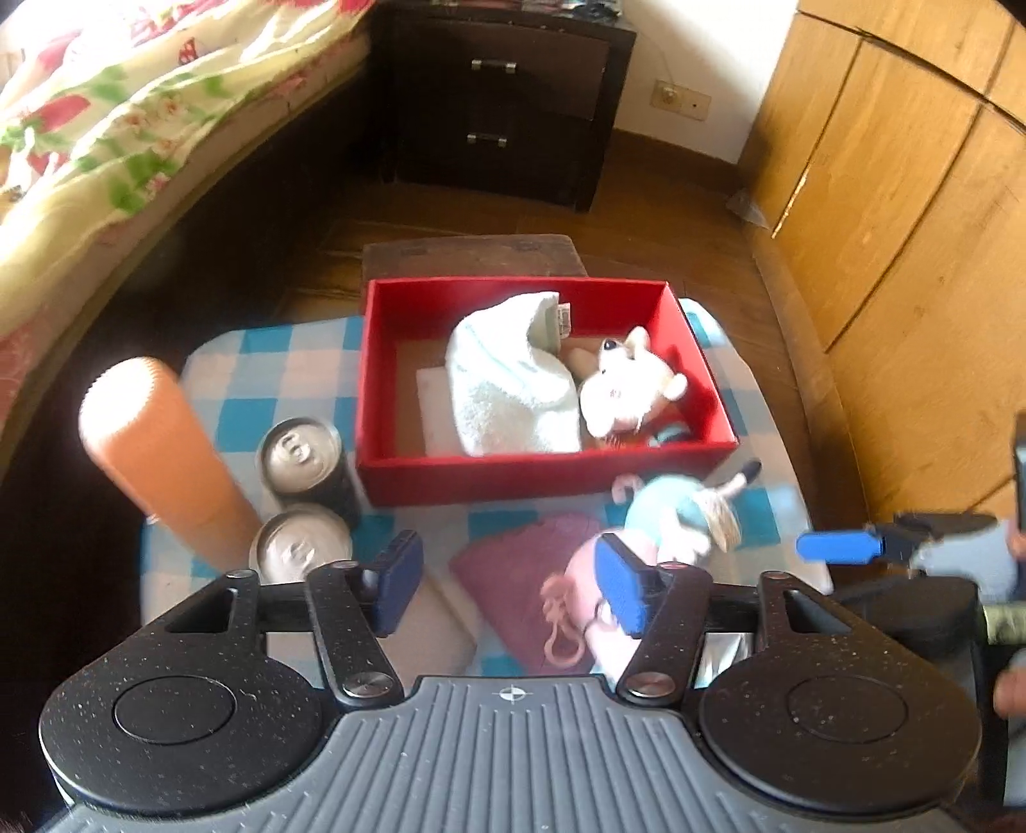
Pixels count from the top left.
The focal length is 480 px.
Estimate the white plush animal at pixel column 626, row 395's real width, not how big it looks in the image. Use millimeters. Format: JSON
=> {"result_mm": 80}
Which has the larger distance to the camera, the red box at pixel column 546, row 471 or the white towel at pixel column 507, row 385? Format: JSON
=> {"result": "white towel"}
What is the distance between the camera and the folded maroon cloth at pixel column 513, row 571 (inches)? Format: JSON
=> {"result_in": 12.9}
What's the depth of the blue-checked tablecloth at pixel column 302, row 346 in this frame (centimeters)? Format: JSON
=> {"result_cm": 42.7}
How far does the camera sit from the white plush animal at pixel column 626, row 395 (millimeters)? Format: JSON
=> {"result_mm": 360}
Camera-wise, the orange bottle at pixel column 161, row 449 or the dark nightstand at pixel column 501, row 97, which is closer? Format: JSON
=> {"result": "orange bottle"}
